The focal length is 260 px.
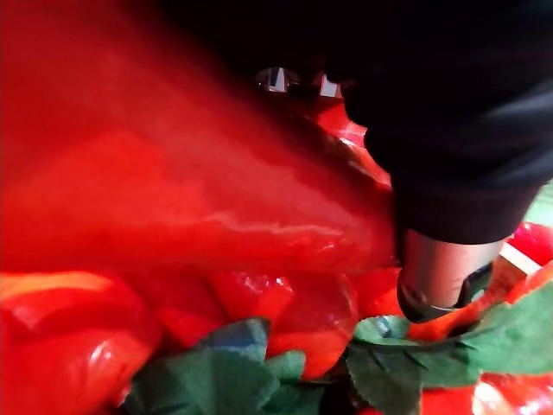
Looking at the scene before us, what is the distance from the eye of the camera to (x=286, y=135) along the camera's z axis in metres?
0.067

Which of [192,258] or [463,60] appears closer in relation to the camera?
[463,60]

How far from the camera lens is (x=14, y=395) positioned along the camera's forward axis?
6.4cm

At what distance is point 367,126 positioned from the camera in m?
0.062

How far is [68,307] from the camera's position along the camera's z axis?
0.267ft

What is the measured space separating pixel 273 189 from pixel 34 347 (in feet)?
0.257

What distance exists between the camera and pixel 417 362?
127mm

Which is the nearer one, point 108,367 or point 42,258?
point 42,258

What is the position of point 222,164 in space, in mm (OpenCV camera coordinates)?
(-14, -12, 61)

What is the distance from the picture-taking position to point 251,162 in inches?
2.50

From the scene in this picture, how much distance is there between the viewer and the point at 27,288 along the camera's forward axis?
79mm

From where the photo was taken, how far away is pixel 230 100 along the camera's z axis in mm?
61

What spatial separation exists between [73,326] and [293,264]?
6.9 centimetres

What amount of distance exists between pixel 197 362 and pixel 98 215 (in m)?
0.068

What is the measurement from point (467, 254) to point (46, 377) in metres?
0.119

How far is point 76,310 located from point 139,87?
0.235 feet

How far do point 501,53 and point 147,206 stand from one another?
6.7 cm

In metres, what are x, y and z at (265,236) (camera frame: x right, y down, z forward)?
(-0.005, 0.006, 0.071)

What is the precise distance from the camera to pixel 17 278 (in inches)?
3.09

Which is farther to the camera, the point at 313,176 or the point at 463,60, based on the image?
the point at 313,176

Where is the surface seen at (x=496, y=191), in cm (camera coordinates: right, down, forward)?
(4.5, -0.5, 5.5)
